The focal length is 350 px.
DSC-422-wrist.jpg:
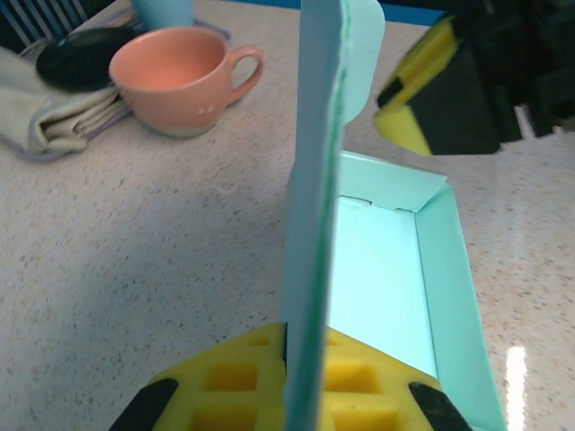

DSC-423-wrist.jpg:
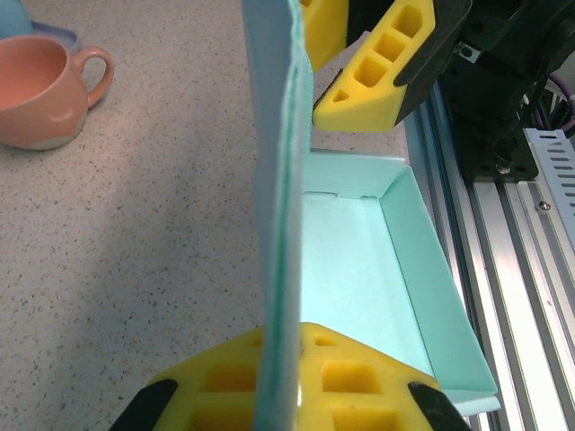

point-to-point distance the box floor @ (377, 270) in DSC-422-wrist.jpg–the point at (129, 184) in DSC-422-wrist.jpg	25.7 centimetres.
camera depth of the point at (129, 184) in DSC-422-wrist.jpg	35.1 centimetres.
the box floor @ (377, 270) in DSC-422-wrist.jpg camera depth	23.5 centimetres.
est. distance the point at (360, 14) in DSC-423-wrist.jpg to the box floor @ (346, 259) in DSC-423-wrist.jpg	14.8 centimetres.
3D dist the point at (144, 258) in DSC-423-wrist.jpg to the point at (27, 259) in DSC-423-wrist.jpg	11.0 centimetres.
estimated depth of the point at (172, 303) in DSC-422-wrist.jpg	27.5 centimetres.
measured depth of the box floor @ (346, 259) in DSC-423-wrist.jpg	24.0 centimetres.
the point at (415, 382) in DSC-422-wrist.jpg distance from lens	6.2 centimetres.
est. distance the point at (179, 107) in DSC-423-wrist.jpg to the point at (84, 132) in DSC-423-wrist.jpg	11.1 centimetres.
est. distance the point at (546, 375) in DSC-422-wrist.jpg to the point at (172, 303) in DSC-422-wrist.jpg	26.8 centimetres.
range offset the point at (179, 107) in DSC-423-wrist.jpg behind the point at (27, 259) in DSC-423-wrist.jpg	9.6 centimetres.
